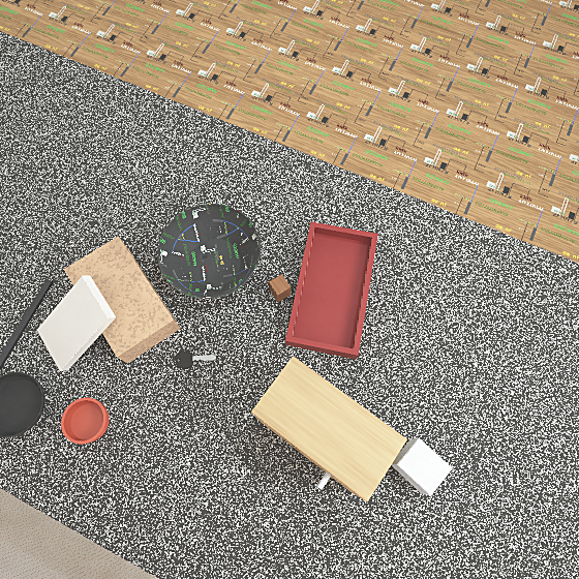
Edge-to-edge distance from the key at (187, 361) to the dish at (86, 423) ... 9 cm
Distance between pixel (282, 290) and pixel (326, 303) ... 6 cm
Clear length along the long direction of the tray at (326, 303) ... 15 cm
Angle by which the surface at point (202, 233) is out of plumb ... 44 degrees
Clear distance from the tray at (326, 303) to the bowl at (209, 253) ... 5 cm
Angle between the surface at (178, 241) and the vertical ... 38 degrees
